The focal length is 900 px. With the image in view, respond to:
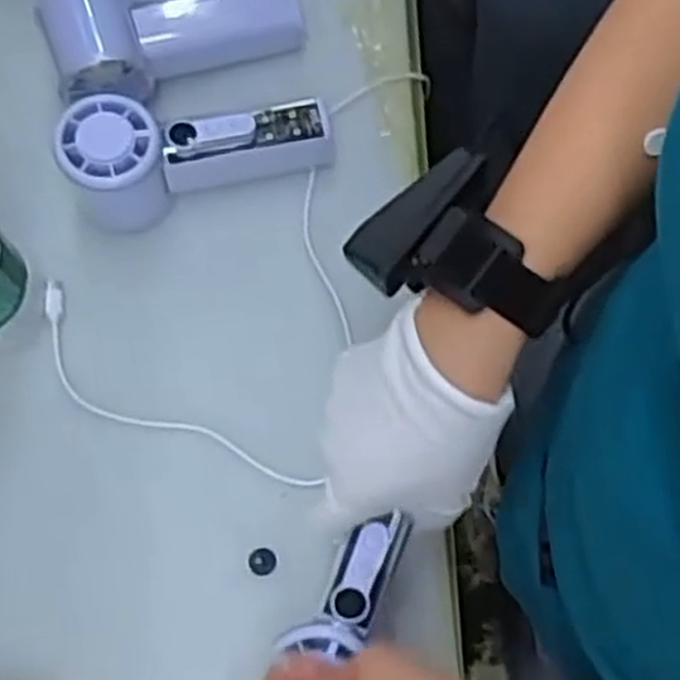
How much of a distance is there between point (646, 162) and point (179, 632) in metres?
0.340

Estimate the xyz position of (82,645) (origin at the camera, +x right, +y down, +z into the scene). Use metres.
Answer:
(-0.141, 0.169, 0.489)

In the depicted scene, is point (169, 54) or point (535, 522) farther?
point (169, 54)

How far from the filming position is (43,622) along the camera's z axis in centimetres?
49.1

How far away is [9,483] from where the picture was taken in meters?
0.508

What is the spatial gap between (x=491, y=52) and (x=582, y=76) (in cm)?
27.0

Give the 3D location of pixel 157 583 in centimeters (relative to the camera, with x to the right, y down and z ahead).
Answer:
(-10.2, 13.8, 50.0)

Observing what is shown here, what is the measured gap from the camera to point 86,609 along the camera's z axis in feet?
1.623

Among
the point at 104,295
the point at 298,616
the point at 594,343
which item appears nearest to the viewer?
the point at 594,343

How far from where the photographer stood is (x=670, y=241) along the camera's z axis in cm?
20.9

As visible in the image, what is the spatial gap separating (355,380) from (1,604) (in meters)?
0.239

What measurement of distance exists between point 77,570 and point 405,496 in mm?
207

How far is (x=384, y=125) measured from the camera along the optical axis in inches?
23.13

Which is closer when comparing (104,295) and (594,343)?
(594,343)

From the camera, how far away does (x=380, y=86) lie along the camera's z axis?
599 millimetres

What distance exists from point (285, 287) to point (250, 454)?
0.341 feet

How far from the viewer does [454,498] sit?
1.333 feet

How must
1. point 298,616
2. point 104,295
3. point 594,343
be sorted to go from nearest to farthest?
1. point 594,343
2. point 298,616
3. point 104,295

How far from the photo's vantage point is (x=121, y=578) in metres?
0.501

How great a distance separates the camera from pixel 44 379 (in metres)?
0.531

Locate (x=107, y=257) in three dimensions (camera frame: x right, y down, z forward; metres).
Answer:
(-0.137, -0.046, 0.562)

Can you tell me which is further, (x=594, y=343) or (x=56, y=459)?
(x=56, y=459)

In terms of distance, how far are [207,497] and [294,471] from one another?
51mm
